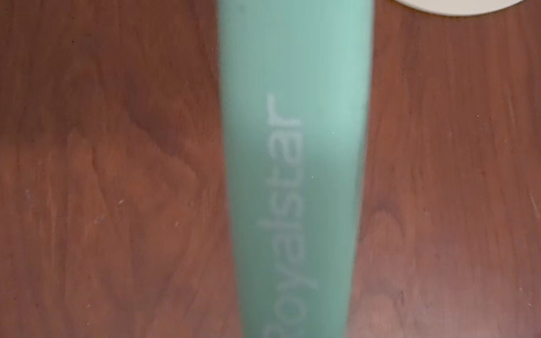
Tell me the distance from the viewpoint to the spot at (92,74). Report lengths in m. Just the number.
0.184
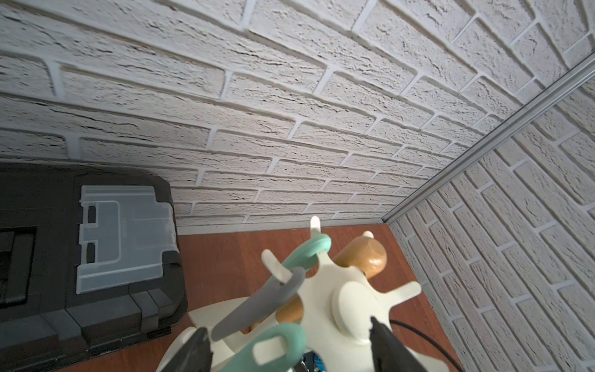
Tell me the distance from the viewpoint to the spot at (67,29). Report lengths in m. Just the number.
0.231
